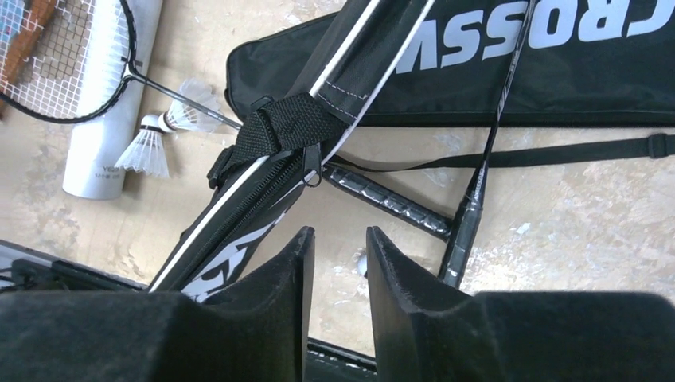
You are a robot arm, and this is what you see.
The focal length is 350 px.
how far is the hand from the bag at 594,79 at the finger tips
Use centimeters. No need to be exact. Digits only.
34
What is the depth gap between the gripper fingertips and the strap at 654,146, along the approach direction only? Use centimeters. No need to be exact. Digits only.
17
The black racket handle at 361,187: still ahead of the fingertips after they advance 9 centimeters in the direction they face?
yes
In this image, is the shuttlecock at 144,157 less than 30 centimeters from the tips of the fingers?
no
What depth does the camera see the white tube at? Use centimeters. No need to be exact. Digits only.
42
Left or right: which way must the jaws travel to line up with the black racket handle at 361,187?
right
